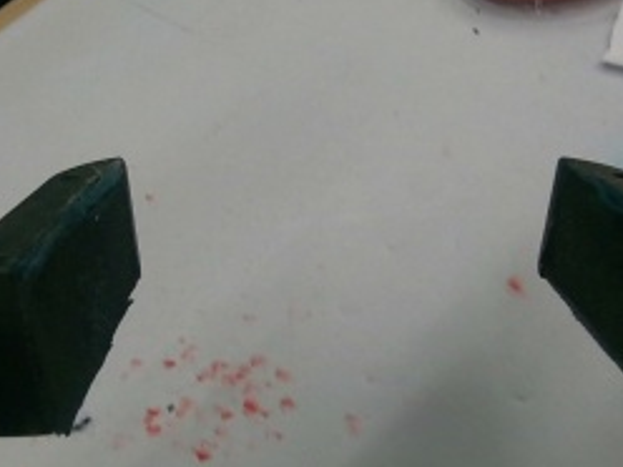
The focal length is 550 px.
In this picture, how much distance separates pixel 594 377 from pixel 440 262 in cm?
4.7

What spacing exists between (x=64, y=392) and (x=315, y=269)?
0.10 meters

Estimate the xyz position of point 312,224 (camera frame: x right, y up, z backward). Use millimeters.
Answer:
(0, 3, -174)

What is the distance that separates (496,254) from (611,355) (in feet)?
0.20

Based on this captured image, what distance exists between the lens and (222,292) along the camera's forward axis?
16.9 centimetres

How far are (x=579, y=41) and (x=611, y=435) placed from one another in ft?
0.43

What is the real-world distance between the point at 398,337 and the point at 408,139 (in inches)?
2.80

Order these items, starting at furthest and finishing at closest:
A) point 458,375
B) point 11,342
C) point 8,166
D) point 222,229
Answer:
1. point 8,166
2. point 222,229
3. point 458,375
4. point 11,342

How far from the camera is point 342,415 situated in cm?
13.5

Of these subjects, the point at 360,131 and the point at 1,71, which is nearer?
the point at 360,131

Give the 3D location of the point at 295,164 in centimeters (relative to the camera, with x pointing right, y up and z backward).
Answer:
(-0.6, 2.4, -19.2)

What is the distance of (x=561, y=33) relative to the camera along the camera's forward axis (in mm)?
186

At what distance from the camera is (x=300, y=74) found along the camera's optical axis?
0.22 m

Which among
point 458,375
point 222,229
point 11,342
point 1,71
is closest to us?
point 11,342

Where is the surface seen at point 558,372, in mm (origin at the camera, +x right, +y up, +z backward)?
(57, -32, -125)

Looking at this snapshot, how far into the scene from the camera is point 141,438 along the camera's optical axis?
0.15m

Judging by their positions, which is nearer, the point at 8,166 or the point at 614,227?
the point at 614,227

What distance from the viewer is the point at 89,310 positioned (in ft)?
0.28

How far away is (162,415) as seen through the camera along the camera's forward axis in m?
0.15

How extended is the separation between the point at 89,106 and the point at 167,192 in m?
0.09

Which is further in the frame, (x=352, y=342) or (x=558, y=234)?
(x=352, y=342)

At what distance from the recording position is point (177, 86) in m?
0.25

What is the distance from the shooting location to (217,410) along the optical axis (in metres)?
0.15
